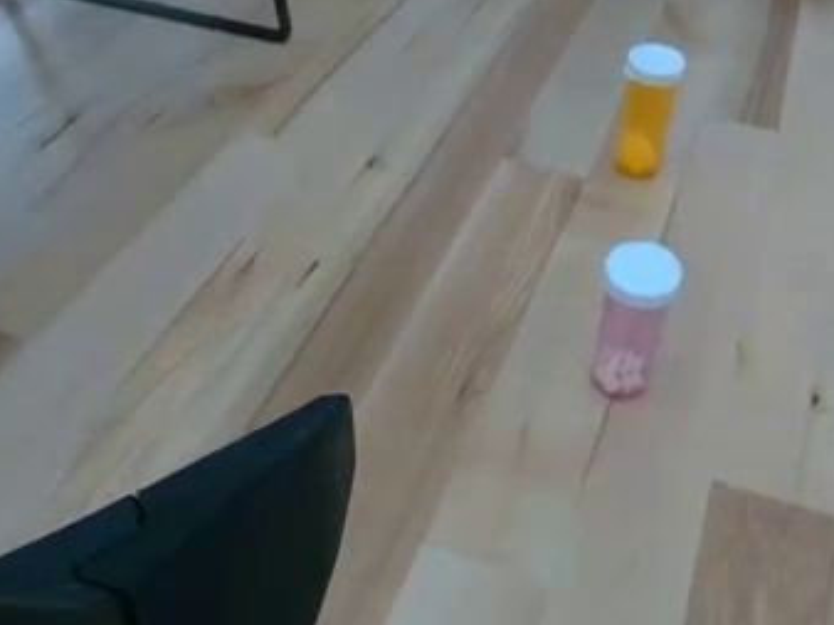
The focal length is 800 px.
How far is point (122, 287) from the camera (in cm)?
33.0
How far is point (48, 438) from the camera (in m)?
0.280
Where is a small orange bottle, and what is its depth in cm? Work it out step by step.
Pixel: (655, 70)
Opposite edges: (637, 177), (659, 46)
Size in pixels = sqrt((659 - 637)**2 + (177 - 46)**2) = 133 px
Real size ~ 6.5 cm
Distance = focal length * real size / size in pixels = 800 * 6.5 / 133 = 39.1 cm
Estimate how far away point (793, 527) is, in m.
0.277
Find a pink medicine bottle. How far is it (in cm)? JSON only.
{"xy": [642, 268], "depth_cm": 27.1}
